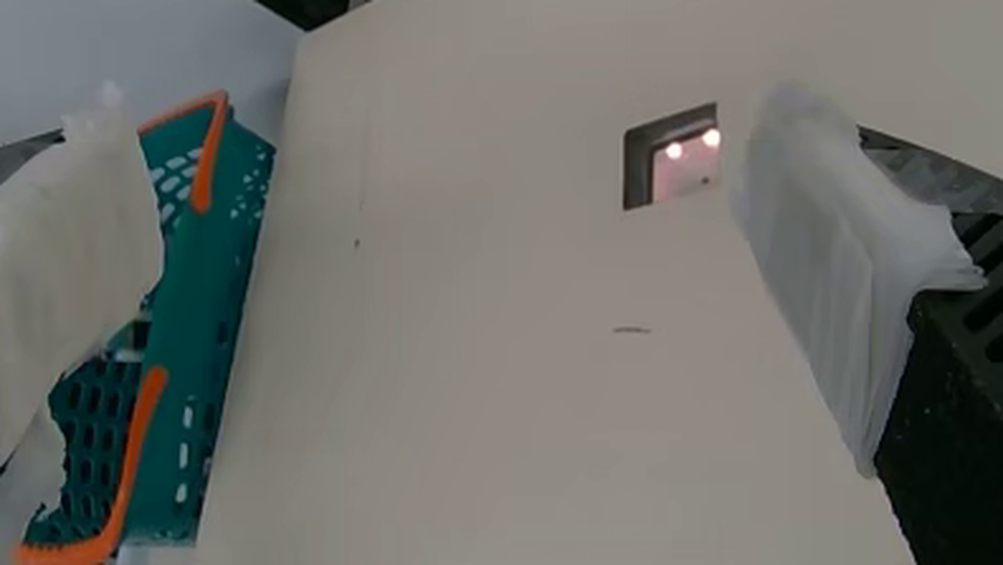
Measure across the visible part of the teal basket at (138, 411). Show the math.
Real size ≈ 38.4 cm
Edges: (103, 562), (200, 99)
Size in the image = sqrt((200 - 103)^2 + (562 - 99)^2) = 473 px
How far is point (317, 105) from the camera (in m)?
0.823
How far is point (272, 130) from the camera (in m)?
1.002
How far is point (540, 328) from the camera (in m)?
0.567
